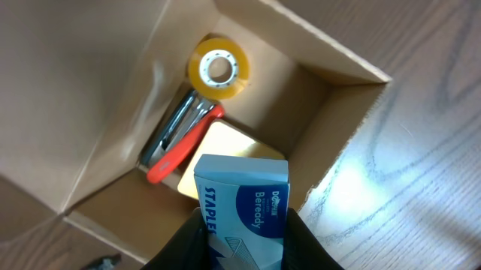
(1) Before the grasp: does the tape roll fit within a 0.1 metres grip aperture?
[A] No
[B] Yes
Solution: B
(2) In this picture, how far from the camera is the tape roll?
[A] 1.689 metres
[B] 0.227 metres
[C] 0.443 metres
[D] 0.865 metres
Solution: B
